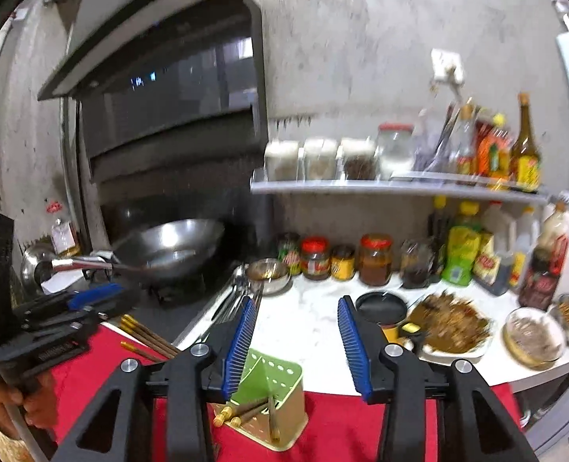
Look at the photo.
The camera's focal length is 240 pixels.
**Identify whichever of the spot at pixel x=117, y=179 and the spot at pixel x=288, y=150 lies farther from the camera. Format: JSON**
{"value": "spot at pixel x=117, y=179"}

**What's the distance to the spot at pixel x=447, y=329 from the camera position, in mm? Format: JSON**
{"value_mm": 384}

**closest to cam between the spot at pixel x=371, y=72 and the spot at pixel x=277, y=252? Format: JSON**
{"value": "spot at pixel x=371, y=72"}

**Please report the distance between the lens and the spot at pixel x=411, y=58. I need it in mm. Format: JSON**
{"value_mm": 463}

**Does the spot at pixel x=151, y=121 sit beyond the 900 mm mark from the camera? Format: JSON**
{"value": false}

